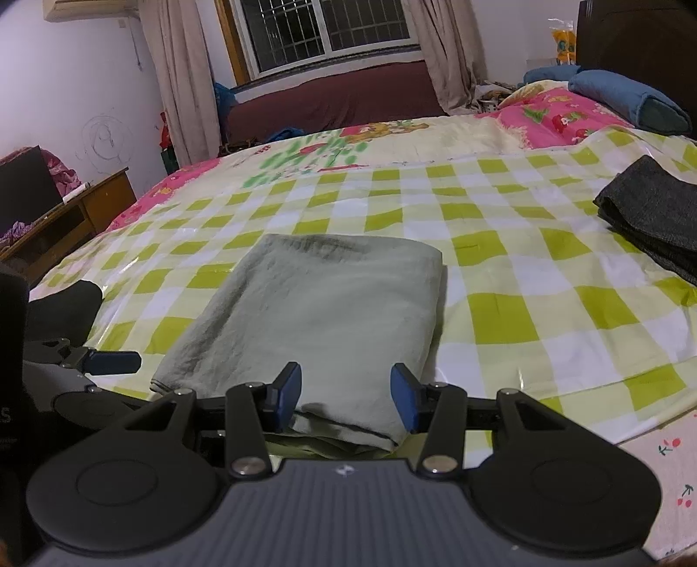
Kindly provide the distance between the surface at (137, 165) and the surface at (560, 141). I need it in meters.
2.55 metres.
The surface at (560, 141) vs the surface at (137, 165), which is nearer the lens?
The surface at (560, 141).
How far from the camera would you say the surface at (469, 265) is (meters)?
0.30 metres.
How much farther away does the surface at (398, 19) sit than the surface at (147, 529) (meters)?
1.66 metres.
Not the pixel distance, the real one: how far is the surface at (304, 94) from the surface at (398, 19) (meters)?
0.93 metres.
